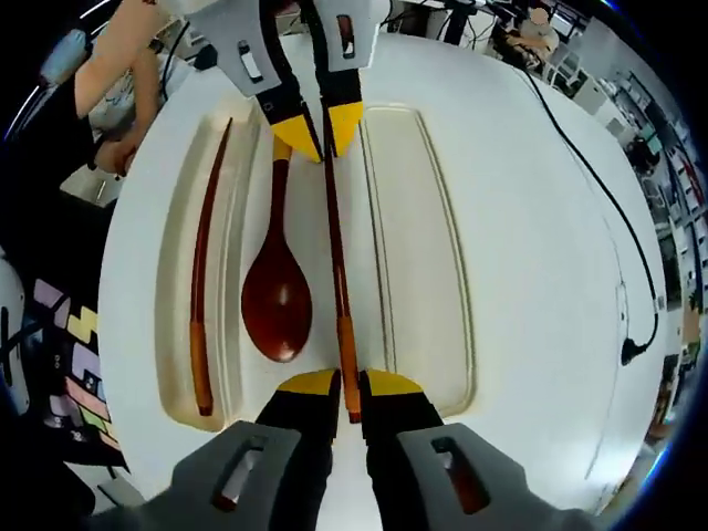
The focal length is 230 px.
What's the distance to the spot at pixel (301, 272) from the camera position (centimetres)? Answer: 12.7
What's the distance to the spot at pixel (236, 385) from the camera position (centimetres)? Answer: 11.5
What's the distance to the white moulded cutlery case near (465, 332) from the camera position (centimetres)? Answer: 12.7
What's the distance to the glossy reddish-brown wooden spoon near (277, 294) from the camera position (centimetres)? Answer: 11.8
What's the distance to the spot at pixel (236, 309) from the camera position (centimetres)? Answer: 12.6
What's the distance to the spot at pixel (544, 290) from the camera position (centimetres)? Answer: 13.6
